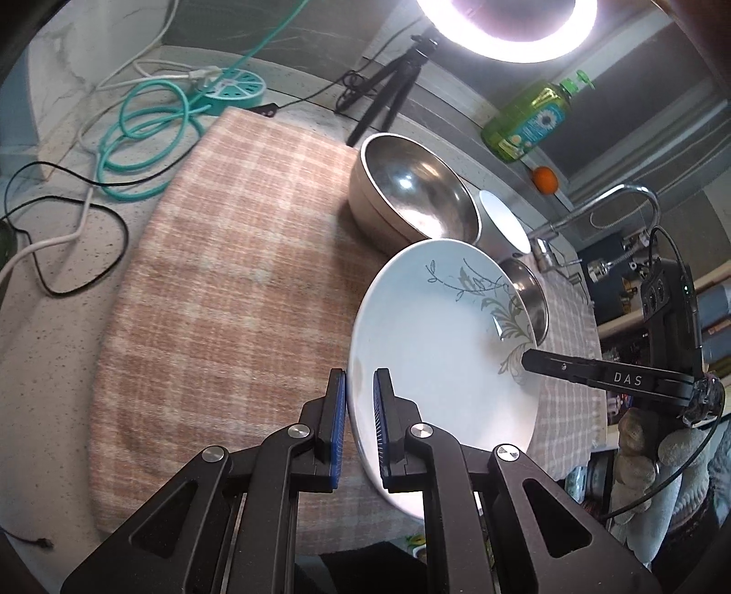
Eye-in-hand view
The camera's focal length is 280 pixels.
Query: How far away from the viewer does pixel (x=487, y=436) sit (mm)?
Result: 174
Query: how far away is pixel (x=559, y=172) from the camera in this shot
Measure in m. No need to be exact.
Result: 0.63
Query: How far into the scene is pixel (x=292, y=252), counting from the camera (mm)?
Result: 233
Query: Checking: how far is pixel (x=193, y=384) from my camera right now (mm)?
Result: 164
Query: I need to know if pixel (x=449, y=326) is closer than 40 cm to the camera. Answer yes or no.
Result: Yes.
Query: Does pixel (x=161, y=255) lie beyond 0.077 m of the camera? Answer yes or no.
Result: Yes.
